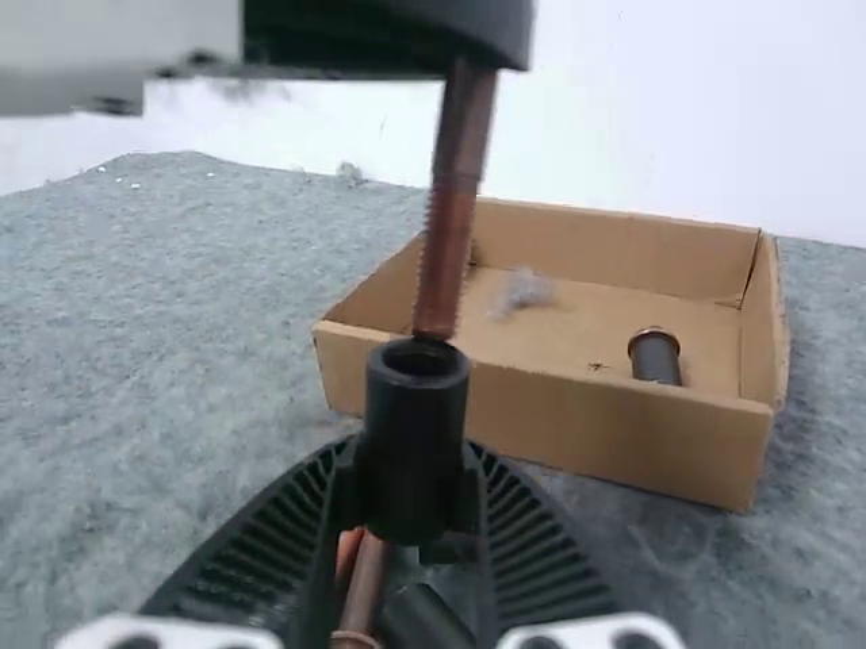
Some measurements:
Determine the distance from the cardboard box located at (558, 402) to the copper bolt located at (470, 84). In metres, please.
0.113
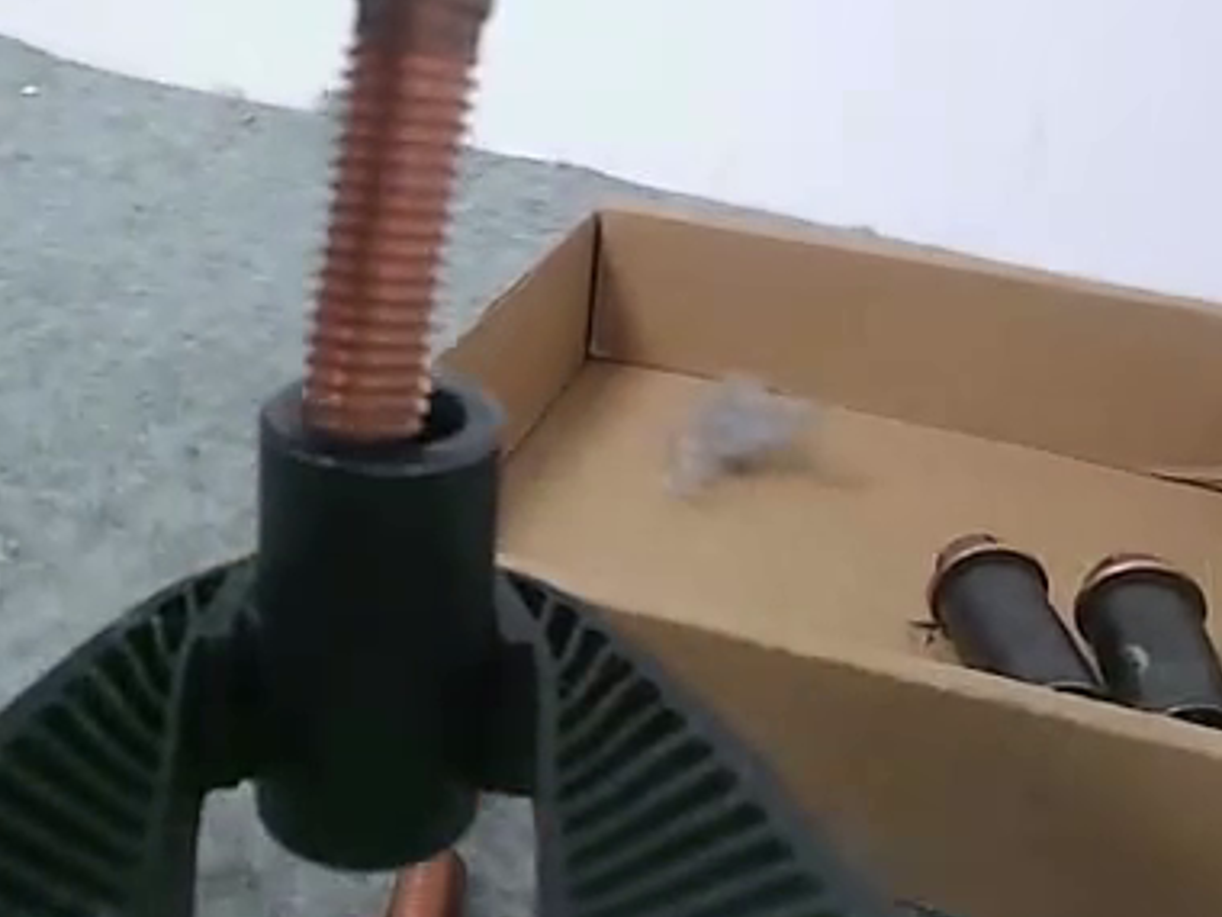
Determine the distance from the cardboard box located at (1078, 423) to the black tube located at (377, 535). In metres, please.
0.261
